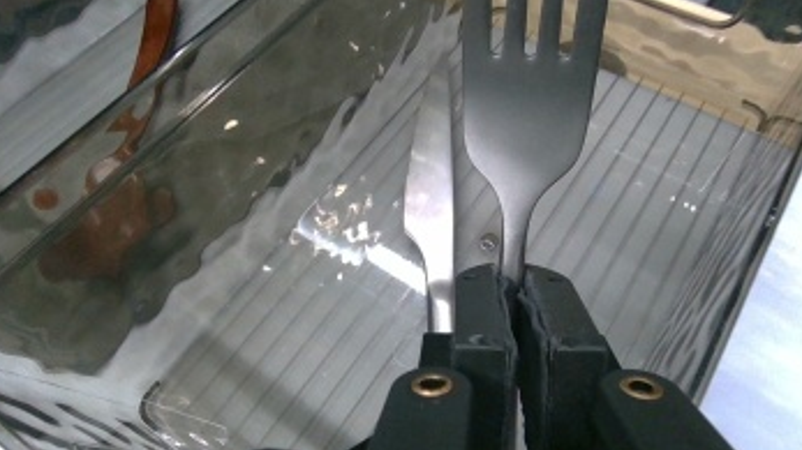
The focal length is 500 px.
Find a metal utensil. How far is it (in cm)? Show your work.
Pixel: (428, 199)
Endpoints: (405, 193), (451, 193)
Apparent size = 451 - 405 = 46 px
True size ≈ 2.0 cm
Distance = focal length · true size / apparent size = 500 · 2.0 / 46 = 21.7 cm
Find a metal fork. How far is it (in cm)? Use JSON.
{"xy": [528, 88], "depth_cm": 9.6}
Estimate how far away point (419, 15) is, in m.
0.220
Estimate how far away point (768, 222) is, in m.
0.124
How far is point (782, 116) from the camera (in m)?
0.191
